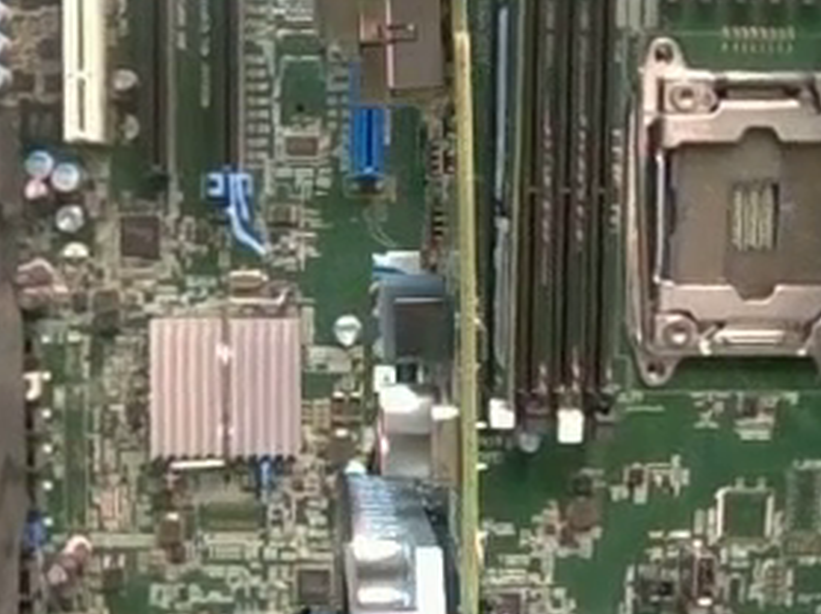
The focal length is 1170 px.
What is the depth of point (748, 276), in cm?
34.6
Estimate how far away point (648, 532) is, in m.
0.356
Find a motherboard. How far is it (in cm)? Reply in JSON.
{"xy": [757, 240], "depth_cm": 34.6}
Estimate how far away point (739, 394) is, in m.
0.353
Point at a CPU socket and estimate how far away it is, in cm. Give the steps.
Position in the image: (757, 163)
Opposite edges: (751, 354), (757, 74)
Apparent span = √((757 - 751)² + (354 - 74)²) = 280 px
True span ≈ 8.3 cm
Distance = focal length × true span / apparent span = 1170 × 8.3 / 280 = 34.7 cm
